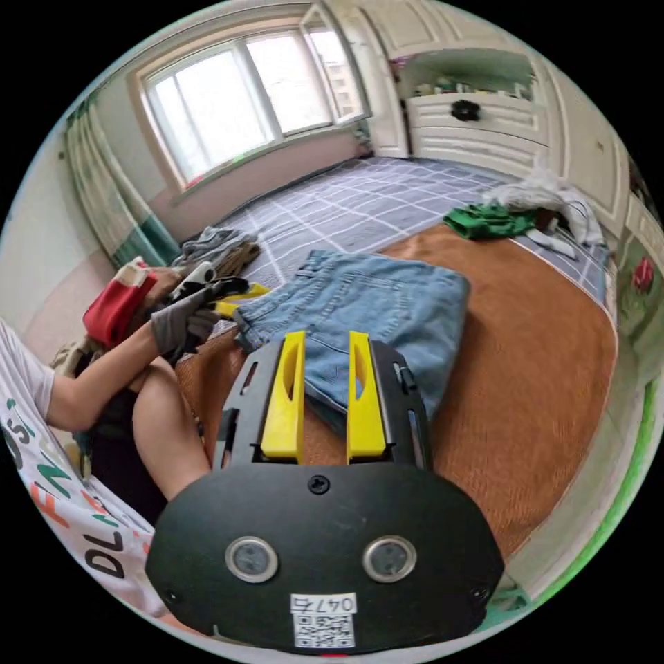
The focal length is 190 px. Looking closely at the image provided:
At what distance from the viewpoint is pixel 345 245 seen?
0.573m

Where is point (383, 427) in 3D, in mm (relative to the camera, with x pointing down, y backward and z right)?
(34, -67, 18)

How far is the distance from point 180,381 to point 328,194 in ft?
3.866

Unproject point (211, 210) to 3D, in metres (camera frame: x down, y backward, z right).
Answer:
(-1.097, -1.276, -1.066)

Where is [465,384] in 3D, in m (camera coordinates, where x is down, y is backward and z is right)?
(0.072, -0.253, 0.200)

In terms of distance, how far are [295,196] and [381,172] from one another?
0.651 metres

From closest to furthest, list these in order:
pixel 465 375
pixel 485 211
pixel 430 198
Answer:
pixel 465 375 → pixel 485 211 → pixel 430 198

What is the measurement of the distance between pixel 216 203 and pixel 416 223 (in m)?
1.657

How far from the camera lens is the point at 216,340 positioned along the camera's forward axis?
0.449 meters

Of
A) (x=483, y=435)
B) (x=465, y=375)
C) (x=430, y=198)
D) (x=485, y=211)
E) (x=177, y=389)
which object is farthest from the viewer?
(x=430, y=198)

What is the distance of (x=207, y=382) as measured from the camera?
1.259ft

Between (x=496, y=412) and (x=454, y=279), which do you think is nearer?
(x=496, y=412)

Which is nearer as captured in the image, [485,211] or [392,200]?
[485,211]

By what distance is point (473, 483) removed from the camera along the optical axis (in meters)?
0.171

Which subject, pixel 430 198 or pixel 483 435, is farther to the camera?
pixel 430 198

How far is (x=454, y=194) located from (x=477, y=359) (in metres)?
0.893

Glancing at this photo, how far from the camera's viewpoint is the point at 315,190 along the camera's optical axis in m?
1.119

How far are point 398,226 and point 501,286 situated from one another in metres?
0.385

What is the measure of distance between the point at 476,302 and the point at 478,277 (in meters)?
0.091

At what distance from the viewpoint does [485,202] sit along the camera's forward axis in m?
0.570

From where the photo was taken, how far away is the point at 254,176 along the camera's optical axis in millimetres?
1265

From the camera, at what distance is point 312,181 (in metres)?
1.349

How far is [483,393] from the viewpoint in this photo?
237mm
